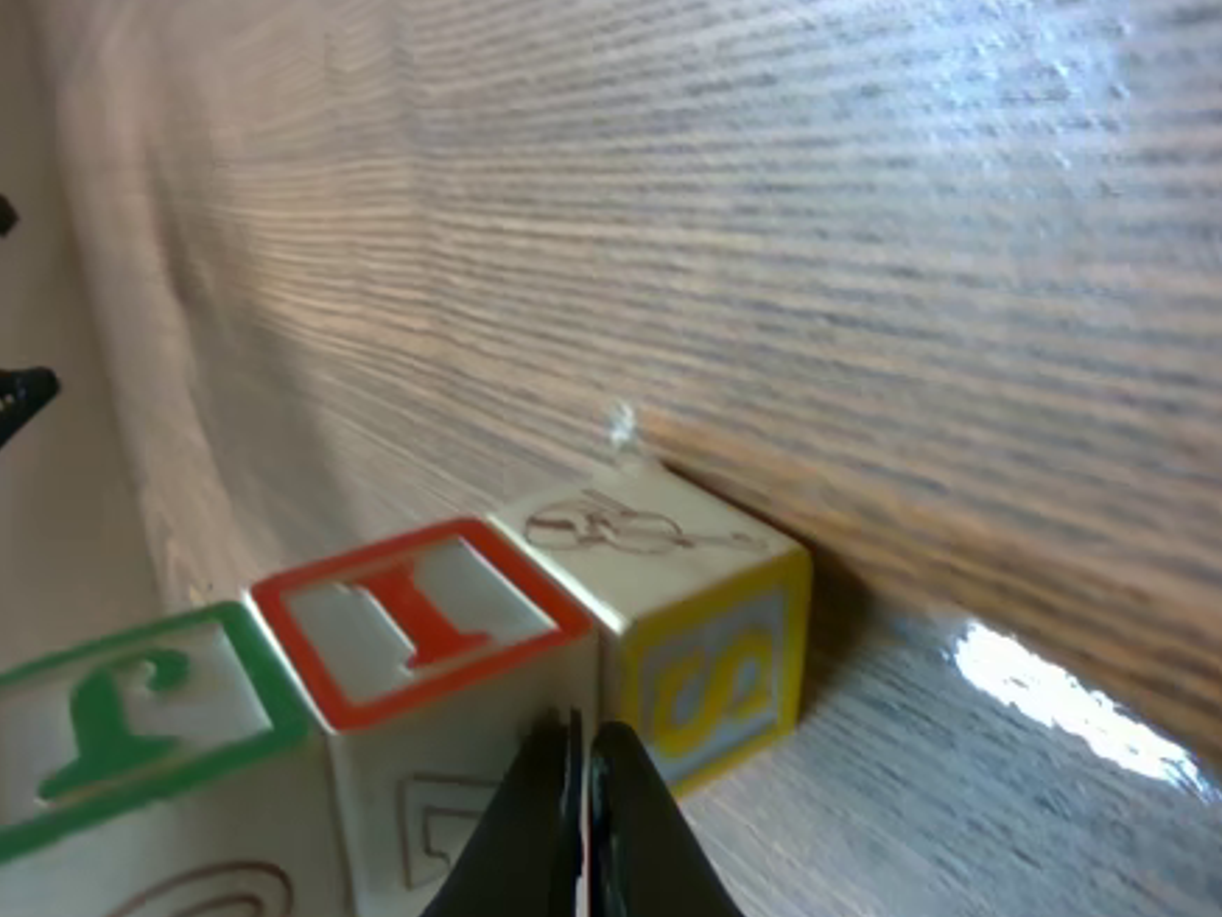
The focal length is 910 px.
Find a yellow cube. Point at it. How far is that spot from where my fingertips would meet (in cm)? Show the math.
Where the fingertips would meet: at (582, 764), depth ≈ 9.5 cm
Yellow cube: at (689, 577), depth ≈ 10.2 cm
Forward = object depth - fingertip depth = 10.2 - 9.5 = 0.7 cm
Right of the fingertips ≈ 1.2 cm
Down from the fingertips ≈ -1.8 cm
Distance = √(forward² + right² + down²) = √(0.7² + 1.2² + (-1.8)²) = 2.3 cm
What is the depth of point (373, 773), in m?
0.084
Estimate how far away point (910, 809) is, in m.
0.107
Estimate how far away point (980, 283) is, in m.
0.084
